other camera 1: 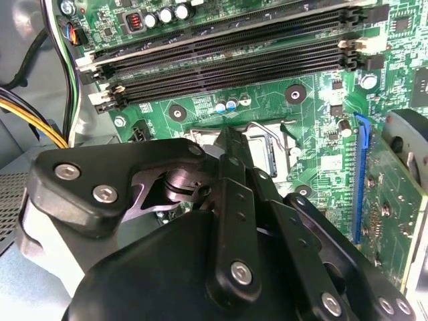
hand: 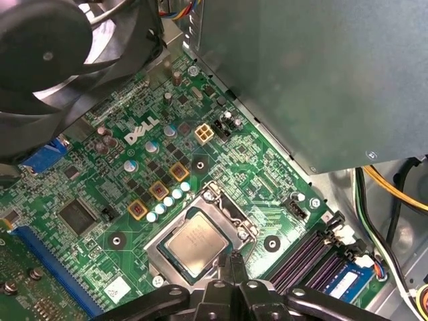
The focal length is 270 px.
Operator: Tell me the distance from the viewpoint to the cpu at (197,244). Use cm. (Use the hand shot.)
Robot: 17.6 cm
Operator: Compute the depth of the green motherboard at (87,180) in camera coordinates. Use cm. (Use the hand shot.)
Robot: 18.0 cm
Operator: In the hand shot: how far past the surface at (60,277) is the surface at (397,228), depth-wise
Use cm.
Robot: 5.3 cm
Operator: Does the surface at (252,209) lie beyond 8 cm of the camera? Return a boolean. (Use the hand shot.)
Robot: true
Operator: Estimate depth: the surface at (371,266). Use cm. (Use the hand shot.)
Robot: 17.7 cm
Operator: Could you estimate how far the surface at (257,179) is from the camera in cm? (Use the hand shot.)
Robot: 19.4 cm
